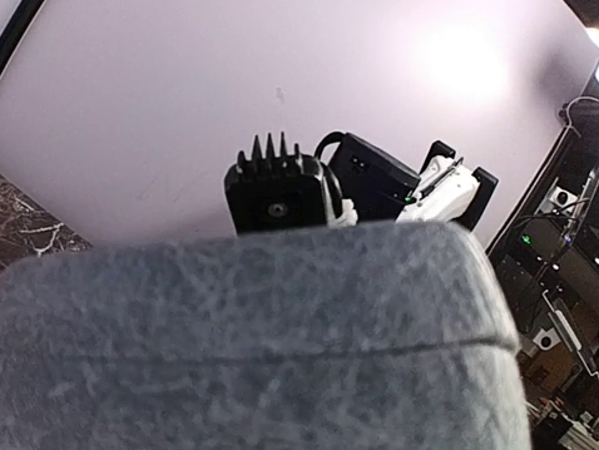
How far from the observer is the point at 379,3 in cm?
68.9

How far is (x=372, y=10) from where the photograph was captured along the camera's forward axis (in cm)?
69.2

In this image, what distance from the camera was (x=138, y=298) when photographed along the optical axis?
0.04m

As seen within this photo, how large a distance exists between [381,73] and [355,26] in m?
0.09

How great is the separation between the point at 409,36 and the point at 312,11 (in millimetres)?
179

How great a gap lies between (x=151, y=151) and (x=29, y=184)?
26.2cm

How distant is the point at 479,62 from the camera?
0.72 metres

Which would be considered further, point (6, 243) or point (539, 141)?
point (539, 141)

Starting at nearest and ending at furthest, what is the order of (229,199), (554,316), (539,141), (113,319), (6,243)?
(113,319), (229,199), (6,243), (554,316), (539,141)

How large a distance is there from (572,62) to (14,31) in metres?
1.11

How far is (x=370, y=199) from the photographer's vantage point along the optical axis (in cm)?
25.6

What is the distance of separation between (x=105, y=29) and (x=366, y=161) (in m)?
0.65

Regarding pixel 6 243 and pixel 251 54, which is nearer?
pixel 6 243

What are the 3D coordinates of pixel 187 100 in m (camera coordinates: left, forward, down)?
(0.192, 0.706, -0.215)

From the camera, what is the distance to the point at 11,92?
67.4 cm

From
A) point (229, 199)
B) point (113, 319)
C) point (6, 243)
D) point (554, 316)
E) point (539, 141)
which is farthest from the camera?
point (539, 141)

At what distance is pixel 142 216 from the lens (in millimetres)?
741

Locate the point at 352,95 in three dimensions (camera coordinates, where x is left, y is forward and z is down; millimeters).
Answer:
(-95, 725, -223)

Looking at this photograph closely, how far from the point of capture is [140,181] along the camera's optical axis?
2.390ft

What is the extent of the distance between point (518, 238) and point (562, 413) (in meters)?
3.70

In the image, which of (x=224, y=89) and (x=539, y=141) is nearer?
(x=224, y=89)

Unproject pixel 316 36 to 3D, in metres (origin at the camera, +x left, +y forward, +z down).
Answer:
(-0.034, 0.697, -0.324)

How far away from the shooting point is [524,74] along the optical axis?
73.4 centimetres
